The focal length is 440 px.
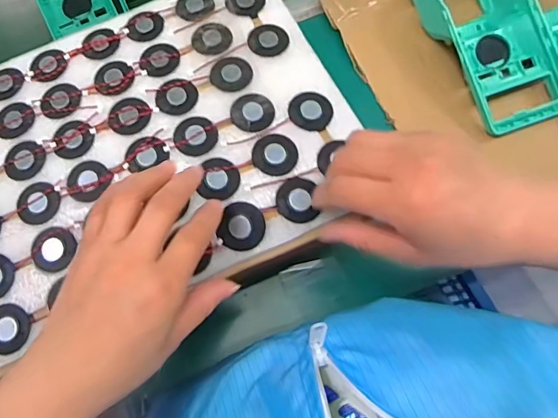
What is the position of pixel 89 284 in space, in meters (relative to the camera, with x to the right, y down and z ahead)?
(-0.102, 0.040, 0.225)

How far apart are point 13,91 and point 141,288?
0.789ft

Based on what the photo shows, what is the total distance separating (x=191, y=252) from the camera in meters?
0.240

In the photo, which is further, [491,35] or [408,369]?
[491,35]

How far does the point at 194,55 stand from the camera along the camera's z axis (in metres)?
0.356

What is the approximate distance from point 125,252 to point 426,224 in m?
0.164

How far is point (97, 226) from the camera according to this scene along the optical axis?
0.778 ft

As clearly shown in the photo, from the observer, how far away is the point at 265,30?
0.369m

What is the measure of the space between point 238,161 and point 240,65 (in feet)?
0.283

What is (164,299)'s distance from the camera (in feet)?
0.726

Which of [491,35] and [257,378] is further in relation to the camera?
[491,35]

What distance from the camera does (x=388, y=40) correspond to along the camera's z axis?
1.645ft

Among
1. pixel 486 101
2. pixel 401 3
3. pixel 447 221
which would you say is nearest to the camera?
pixel 447 221

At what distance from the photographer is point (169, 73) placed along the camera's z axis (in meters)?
0.349

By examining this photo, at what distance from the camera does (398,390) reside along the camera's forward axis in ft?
0.834

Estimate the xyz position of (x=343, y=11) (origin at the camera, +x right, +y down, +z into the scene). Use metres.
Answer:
(0.069, -0.223, 0.502)

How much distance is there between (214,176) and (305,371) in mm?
146

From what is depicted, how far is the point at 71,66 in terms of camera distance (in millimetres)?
345

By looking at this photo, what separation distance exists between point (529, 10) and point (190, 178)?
1.313 feet

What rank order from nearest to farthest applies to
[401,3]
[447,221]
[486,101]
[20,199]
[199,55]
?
[447,221]
[20,199]
[199,55]
[486,101]
[401,3]

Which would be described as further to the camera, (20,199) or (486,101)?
(486,101)

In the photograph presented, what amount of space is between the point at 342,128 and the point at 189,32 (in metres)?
0.153

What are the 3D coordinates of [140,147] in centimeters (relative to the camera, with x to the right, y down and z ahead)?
(-10.9, -4.8, 32.7)
